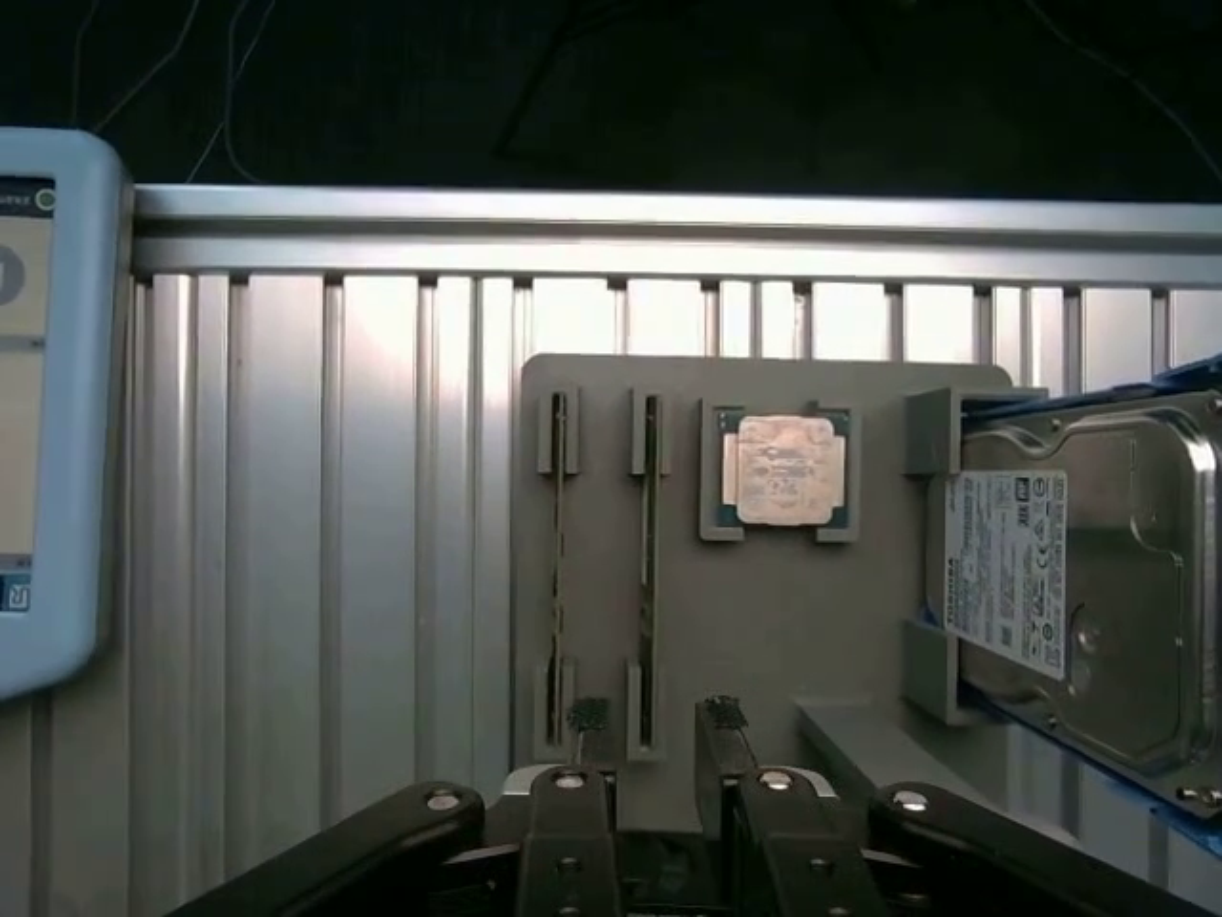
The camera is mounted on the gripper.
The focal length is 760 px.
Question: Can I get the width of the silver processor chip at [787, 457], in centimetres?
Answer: Best guess: 4.4 cm.

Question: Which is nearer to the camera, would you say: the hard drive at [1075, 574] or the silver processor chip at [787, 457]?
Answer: That's the hard drive.

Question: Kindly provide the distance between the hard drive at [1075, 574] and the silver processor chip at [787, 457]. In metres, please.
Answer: roughly 0.112 m

